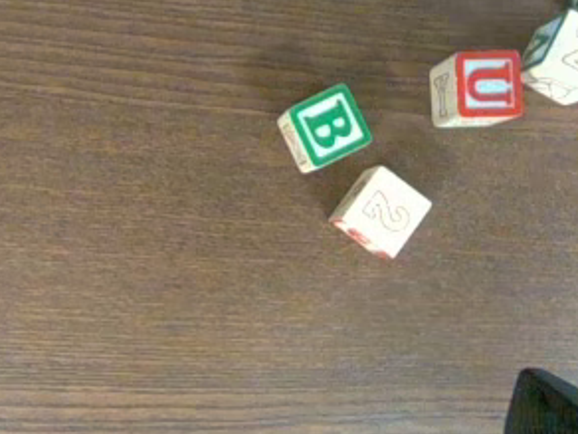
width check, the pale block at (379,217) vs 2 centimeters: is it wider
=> Yes.
